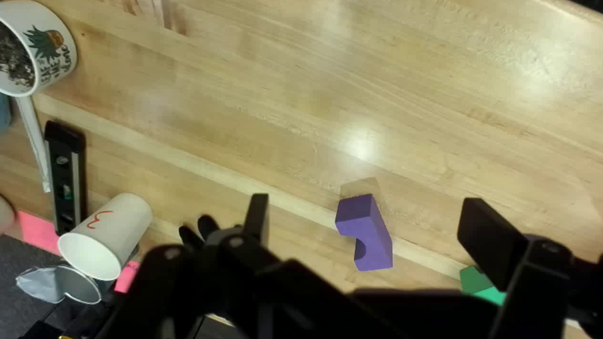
Question: Find a pot and give the pixel.
Answer: (x=66, y=59)

Question: Estimate the camera's range to the level.
Answer: Looks like 45 cm.

Question: Tell me the distance from the camera to the spot at (x=342, y=62).
Answer: Somewhere near 30 cm.

Question: At what distance from the camera does the table at (x=234, y=127) appear?
Answer: I'd estimate 37 cm.

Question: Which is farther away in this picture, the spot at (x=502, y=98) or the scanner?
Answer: I don't see the scanner anywhere in the frame.

Question: Find a purple block. Give the pixel, then the depth in centimeters.
Answer: (x=365, y=234), 36 cm

